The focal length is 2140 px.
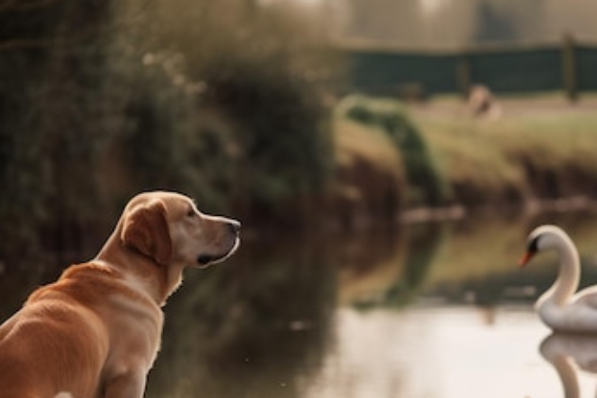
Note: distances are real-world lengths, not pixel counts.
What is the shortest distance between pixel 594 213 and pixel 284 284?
47.7 feet

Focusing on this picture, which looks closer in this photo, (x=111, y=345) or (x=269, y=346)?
(x=111, y=345)

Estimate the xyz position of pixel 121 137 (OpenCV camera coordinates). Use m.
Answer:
(-2.32, -0.81, 28.27)

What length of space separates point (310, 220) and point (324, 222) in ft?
1.59

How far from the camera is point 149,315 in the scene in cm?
921

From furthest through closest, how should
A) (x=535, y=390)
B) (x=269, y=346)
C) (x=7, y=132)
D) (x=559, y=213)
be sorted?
1. (x=559, y=213)
2. (x=7, y=132)
3. (x=269, y=346)
4. (x=535, y=390)

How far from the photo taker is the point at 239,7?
109ft

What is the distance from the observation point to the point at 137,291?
30.4 feet

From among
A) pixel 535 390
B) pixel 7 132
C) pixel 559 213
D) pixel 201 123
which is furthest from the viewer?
pixel 559 213

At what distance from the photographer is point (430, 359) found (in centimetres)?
1531

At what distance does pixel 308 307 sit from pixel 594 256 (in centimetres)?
575

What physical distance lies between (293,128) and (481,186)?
310 inches

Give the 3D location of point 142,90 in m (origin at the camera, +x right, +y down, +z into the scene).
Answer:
(-2.06, -1.43, 28.49)

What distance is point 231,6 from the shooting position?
32.6 m

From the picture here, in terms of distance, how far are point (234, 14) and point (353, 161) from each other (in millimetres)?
4131

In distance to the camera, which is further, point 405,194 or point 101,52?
point 405,194

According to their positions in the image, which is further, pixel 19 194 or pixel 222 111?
pixel 222 111

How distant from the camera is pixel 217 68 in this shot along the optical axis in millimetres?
32436

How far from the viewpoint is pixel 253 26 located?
33405 mm

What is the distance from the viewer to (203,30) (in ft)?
105

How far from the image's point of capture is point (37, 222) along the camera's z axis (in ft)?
83.9

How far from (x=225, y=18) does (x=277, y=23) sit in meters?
1.35

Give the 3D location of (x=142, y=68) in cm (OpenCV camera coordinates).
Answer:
(-207, -174, 2861)
